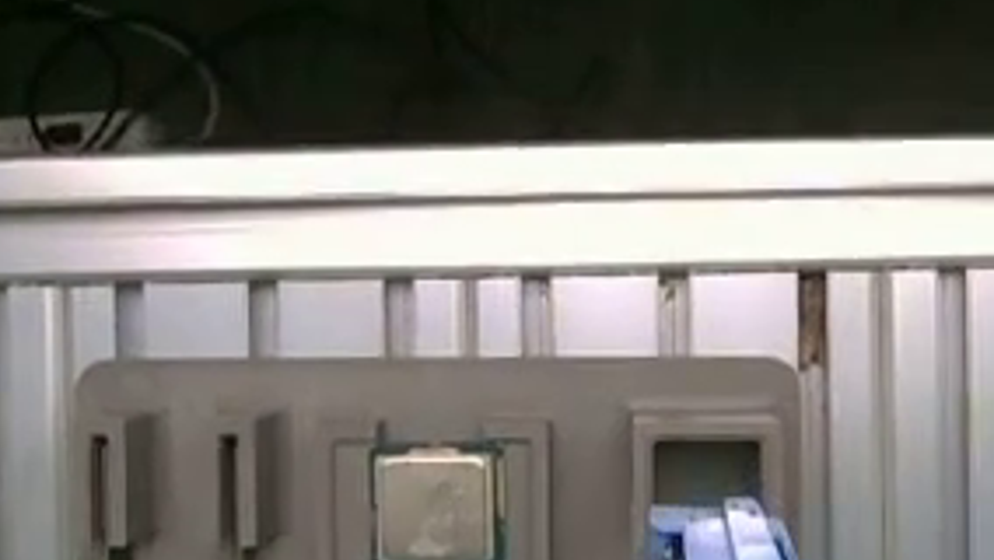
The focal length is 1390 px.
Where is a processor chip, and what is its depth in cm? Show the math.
Location: (439, 491)
Endpoints: (376, 511), (502, 511)
Span in the image = 502 - 376 = 126 px
Actual span ≈ 3.5 cm
Depth = focal length × actual span / span in the image = 1390 × 3.5 / 126 = 38.6 cm
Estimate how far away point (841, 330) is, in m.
0.399
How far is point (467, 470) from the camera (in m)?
0.381
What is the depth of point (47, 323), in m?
0.402
